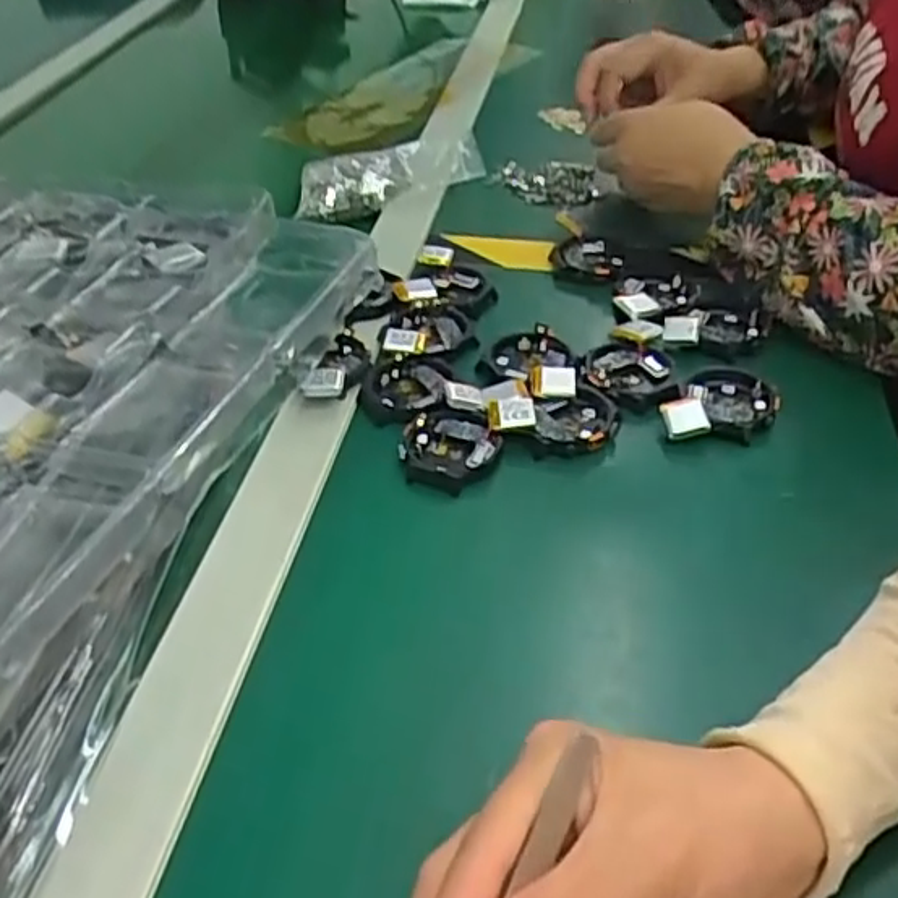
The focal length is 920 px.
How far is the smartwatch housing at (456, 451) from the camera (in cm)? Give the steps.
Edges: (397, 450), (502, 450)
Actual span: about 5.3 cm
Apparent span = 502 - 397 = 105 px
Depth = focal length * actual span / apparent span = 920 * 5.3 / 105 = 46.4 cm
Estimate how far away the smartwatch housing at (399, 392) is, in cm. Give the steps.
Edges: (359, 392), (444, 392)
Actual span: about 4.6 cm
Apparent span = 444 - 359 = 85 px
Depth = focal length * actual span / apparent span = 920 * 4.6 / 85 = 49.8 cm
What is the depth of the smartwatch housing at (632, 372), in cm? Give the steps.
Edges: (581, 369), (672, 369)
Actual span: about 5.0 cm
Apparent span = 672 - 581 = 91 px
Depth = focal length * actual span / apparent span = 920 * 5.0 / 91 = 50.5 cm
